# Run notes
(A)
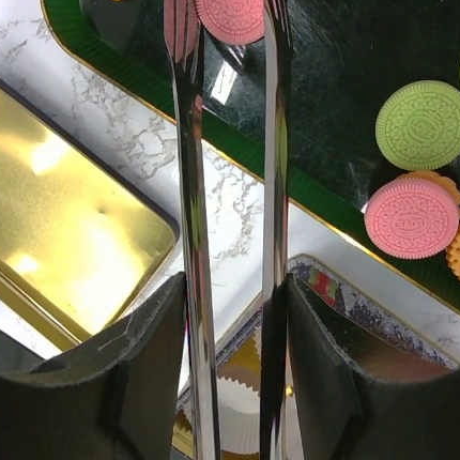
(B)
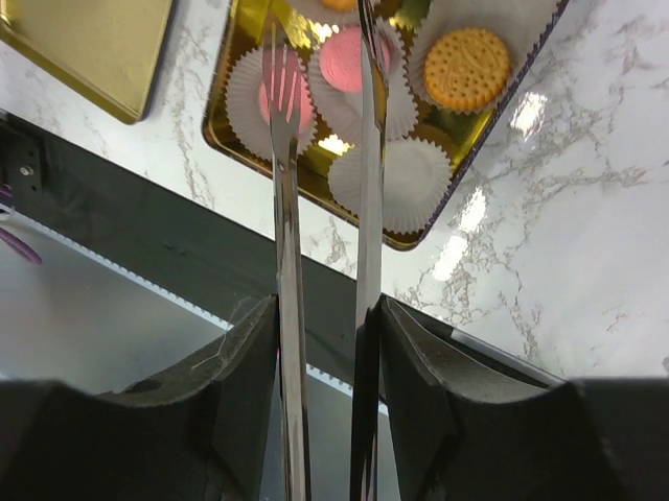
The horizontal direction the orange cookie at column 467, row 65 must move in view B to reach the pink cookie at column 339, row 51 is left.
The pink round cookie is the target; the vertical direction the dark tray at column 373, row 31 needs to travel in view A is down.
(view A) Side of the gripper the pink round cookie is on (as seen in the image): right
